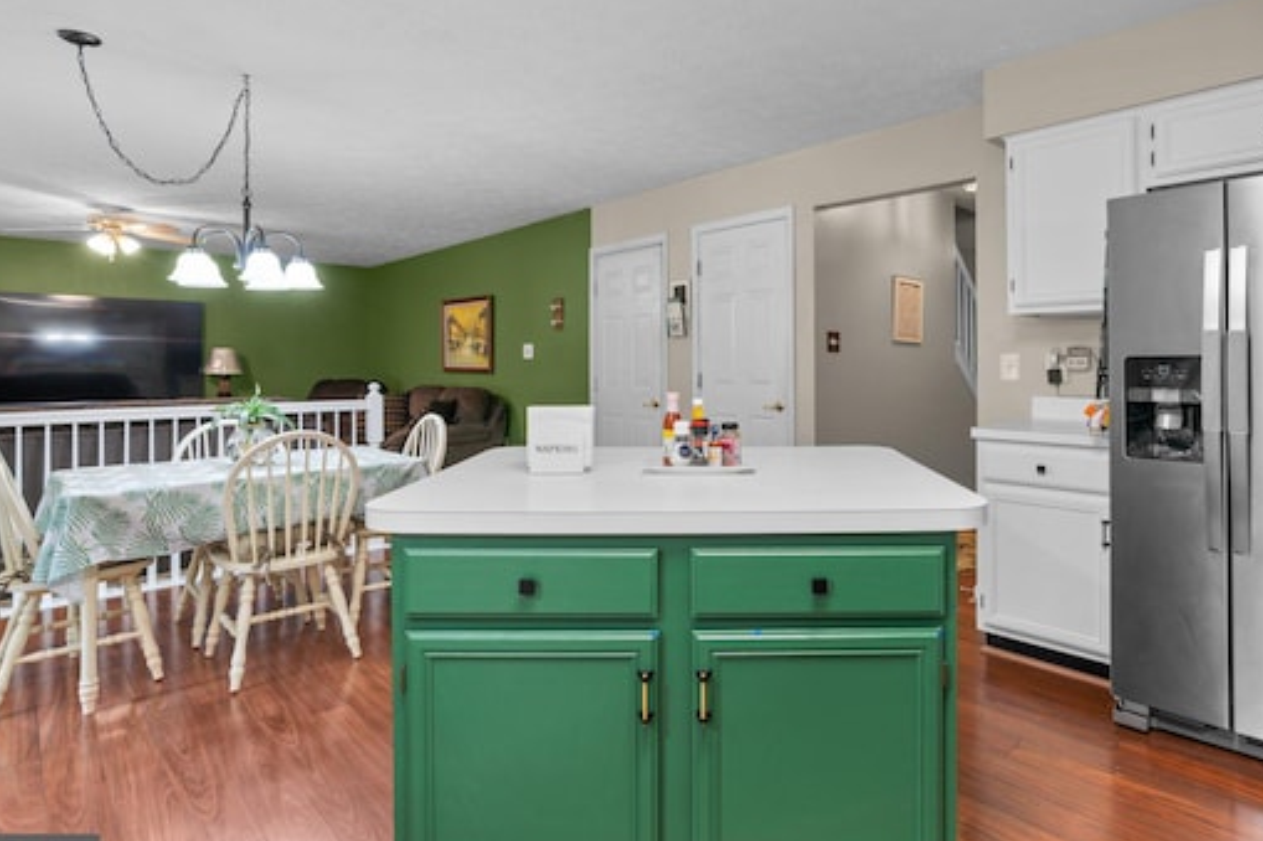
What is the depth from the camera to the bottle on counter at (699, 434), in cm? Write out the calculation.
Edge pixels: (699, 398), (699, 464)
True span across the line of sight ≈ 16.7 cm
Span in pixels = 464 - 398 = 66 px
Focal length ≈ 760 px
Distance = focal length × true span / span in pixels = 760 × 16.7 / 66 = 192.3 cm
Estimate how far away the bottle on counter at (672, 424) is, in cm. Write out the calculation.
Edge pixels: (672, 391), (669, 466)
True span across the line of sight ≈ 19.4 cm
Span in pixels = √((672 - 669)² + (466 - 391)²) = 75 px
Distance = focal length × true span / span in pixels = 760 × 19.4 / 75 = 196.6 cm
